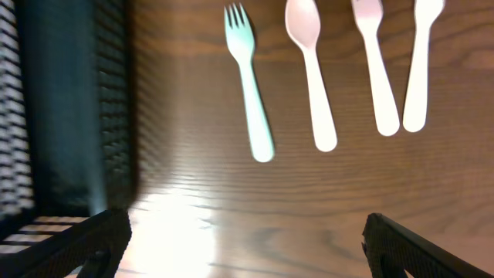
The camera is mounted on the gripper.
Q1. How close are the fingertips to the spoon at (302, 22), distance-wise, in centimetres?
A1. 22.7 cm

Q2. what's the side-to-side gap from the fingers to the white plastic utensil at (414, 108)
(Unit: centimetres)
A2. right by 17.5 cm

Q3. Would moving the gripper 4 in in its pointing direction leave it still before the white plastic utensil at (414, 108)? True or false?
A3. true

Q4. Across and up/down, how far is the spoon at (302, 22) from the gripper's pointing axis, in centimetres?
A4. right by 5.8 cm and up by 7.3 cm

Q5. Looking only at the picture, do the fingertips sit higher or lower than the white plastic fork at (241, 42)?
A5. lower

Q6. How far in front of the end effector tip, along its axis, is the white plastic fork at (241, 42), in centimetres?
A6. 20.2 cm

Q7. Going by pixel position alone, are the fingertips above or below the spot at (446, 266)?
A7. above

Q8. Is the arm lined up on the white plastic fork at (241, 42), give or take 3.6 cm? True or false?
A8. false

